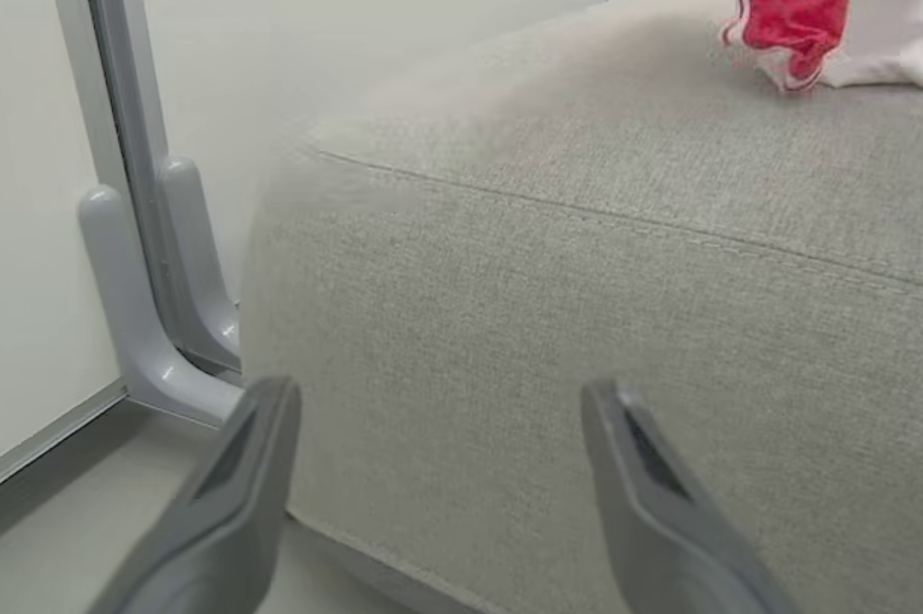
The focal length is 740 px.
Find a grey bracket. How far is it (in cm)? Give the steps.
Position in the image: (171, 386)
Opposite edges: (79, 216), (202, 422)
Size in pixels = √((202 - 79)² + (422 - 216)²) = 240 px
True size ≈ 18.8 cm
Distance from the camera = focal length × true size / size in pixels = 740 × 18.8 / 240 = 58.0 cm
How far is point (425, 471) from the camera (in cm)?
36.2
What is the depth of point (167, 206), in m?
0.62
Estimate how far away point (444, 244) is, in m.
0.32
